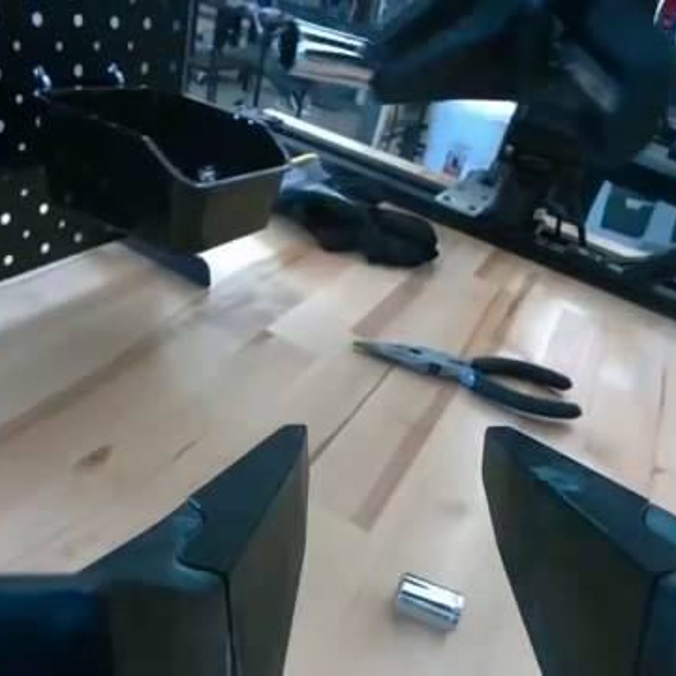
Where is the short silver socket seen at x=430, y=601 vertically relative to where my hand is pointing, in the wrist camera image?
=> You need 5.3 inches down.
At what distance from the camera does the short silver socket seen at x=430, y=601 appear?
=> Around 10.1 inches.
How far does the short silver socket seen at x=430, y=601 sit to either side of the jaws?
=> Maybe 1.0 inches to the right.
